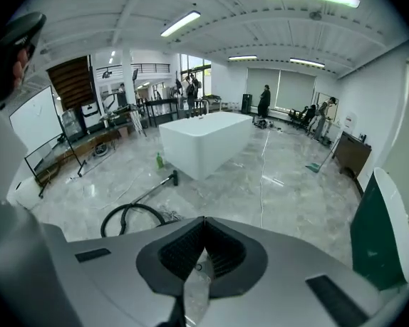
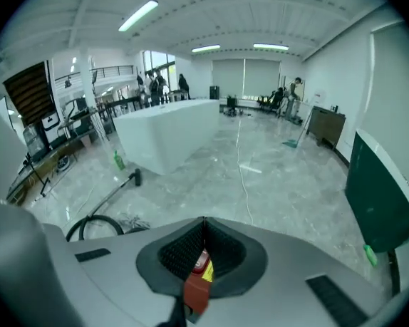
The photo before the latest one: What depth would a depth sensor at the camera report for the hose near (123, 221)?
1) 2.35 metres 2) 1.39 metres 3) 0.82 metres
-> 3)
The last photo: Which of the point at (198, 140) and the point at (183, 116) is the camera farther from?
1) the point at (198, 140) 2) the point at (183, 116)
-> 1)
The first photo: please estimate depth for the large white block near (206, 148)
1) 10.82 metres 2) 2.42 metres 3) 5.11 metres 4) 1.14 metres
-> 4)
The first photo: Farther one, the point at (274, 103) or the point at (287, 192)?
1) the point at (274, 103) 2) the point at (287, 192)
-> 1)
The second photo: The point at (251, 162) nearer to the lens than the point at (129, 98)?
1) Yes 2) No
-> 1)
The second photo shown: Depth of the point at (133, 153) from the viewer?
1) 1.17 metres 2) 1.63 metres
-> 1)
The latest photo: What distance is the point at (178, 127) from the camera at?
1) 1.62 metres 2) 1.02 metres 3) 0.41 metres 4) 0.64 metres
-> 2)
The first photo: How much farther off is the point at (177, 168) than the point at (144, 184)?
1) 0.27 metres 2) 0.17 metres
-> 1)
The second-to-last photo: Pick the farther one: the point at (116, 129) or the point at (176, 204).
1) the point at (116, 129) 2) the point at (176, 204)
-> 1)
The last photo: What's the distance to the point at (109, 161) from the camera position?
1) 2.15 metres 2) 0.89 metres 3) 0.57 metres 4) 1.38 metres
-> 4)
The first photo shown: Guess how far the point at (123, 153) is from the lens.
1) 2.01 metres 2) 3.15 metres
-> 1)
